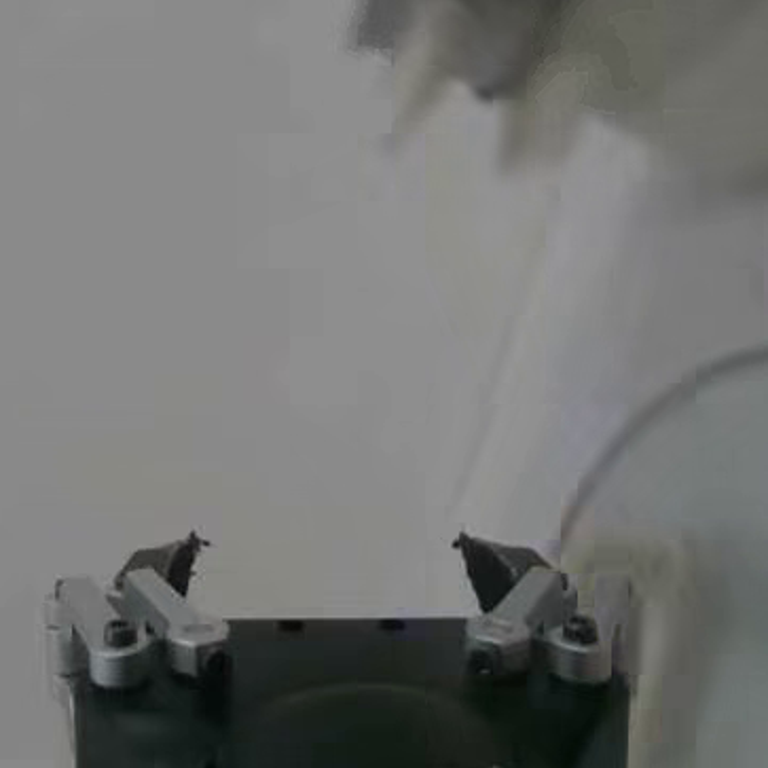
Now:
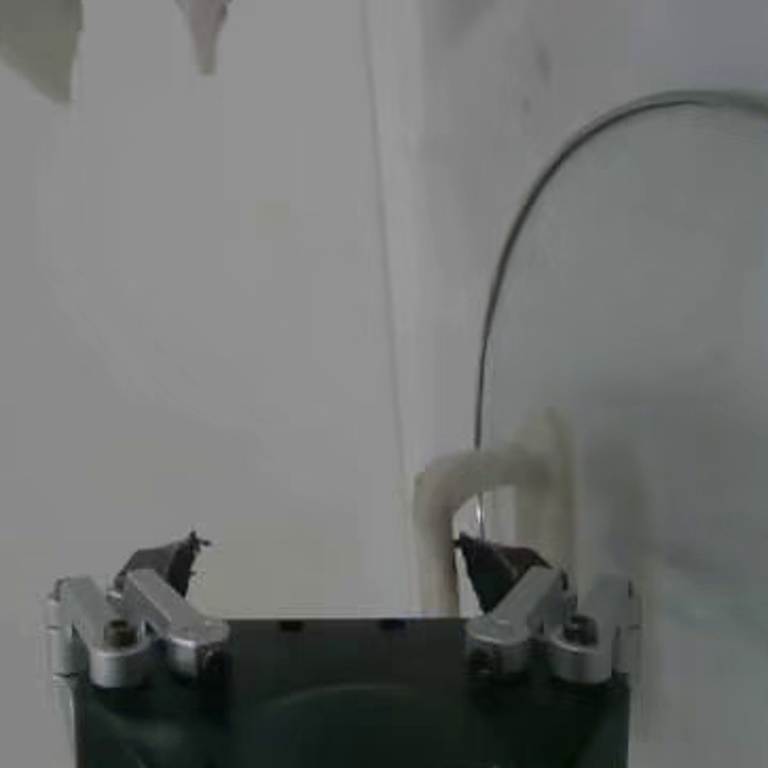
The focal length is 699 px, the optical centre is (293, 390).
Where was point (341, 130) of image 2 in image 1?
[517, 234]
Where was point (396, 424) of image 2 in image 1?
[458, 491]
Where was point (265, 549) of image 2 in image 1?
[308, 548]
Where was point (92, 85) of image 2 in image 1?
[334, 112]
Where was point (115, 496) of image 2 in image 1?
[205, 451]
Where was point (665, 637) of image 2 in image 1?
[700, 730]
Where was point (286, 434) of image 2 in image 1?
[366, 461]
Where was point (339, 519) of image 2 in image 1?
[378, 549]
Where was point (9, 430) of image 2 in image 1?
[144, 360]
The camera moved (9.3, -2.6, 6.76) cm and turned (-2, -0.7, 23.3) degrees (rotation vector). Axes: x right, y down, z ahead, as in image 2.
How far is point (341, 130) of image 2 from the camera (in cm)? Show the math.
Same point in image 1: (517, 234)
Lens distortion: small
With the camera's turn undone = (517, 234) rotated by (2, 0.7, -23.3) degrees = (442, 129)
Disparity in x = 442 − 341 = 101 px
Pixels from centre = 442 − 293 = 149 px
Depth = (focal length × move right − pixels from centre × move ahead) / disparity = (699 × 9.3 − 149 × 6.76) / 101 = (6500.7 − 1007.24) / 101 = 5493.46 / 101 = 54.4 cm
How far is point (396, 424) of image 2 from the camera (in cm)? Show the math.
Same point in image 1: (458, 491)
Lens distortion: small
With the camera's turn undone = (458, 491) rotated by (2, 0.7, -23.3) degrees = (488, 392)
Disparity in x = 488 − 396 = 92 px
Pixels from centre = 488 − 293 = 195 px
Depth = (focal length × move right − pixels from centre × move ahead) / disparity = (699 × 9.3 − 195 × 6.76) / 92 = (6500.7 − 1318.2) / 92 = 5182.5 / 92 = 56.3 cm
